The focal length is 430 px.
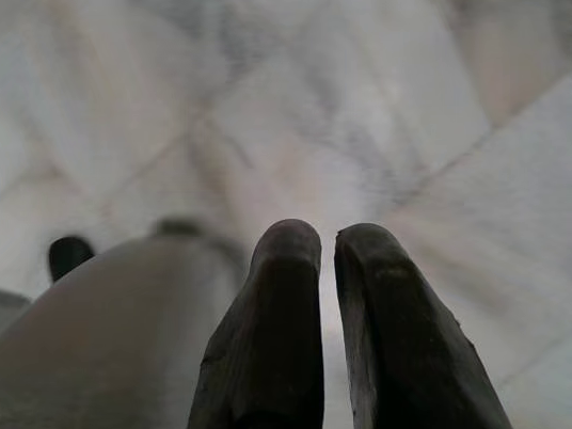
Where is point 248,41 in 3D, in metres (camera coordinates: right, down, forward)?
(-0.055, -0.249, 0.611)

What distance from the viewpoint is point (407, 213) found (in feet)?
2.105

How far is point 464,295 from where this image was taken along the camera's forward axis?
0.653m

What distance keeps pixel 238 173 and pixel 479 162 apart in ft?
1.189

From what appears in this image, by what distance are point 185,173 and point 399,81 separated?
1.121 ft

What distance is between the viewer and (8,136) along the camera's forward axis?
0.611 m

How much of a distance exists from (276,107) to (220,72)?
9.5 centimetres

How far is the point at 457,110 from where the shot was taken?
63.1 cm

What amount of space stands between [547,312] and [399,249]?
2.307 feet

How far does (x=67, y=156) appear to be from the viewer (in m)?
0.617

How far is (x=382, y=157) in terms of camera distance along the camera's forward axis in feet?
2.078

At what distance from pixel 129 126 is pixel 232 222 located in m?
0.201

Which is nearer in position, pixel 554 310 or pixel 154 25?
pixel 154 25

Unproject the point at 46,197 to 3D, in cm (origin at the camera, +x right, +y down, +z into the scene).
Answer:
(-34.7, -2.4, 62.1)

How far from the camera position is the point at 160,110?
2.018 feet

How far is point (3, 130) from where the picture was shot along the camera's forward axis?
0.610 m

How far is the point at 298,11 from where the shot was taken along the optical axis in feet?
2.005

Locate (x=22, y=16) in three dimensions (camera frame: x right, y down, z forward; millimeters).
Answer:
(-366, -276, 598)

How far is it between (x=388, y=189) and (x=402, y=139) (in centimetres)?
7.7

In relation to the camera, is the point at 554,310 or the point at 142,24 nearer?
the point at 142,24
